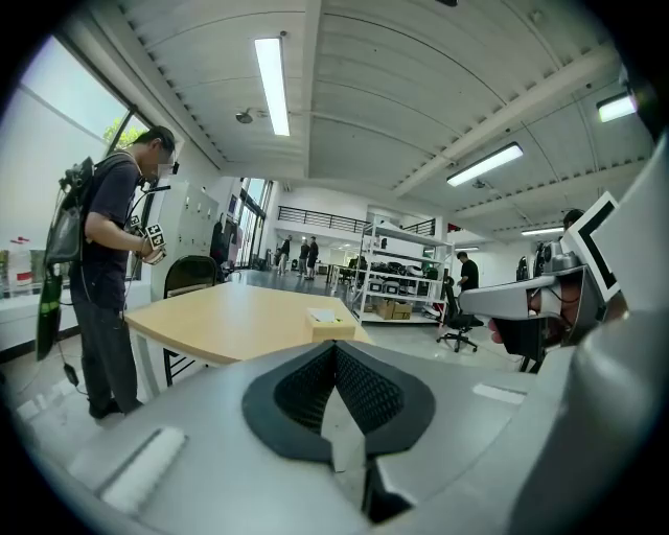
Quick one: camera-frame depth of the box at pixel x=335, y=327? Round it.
0.5 m

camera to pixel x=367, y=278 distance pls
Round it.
2.5 m

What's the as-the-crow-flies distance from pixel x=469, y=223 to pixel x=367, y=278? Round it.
3.4 m

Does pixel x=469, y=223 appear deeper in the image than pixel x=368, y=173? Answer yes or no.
yes

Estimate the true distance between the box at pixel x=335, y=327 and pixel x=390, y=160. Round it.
2.6 m

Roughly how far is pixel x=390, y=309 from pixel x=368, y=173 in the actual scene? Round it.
2.5 m

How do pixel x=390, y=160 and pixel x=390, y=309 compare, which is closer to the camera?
pixel x=390, y=160

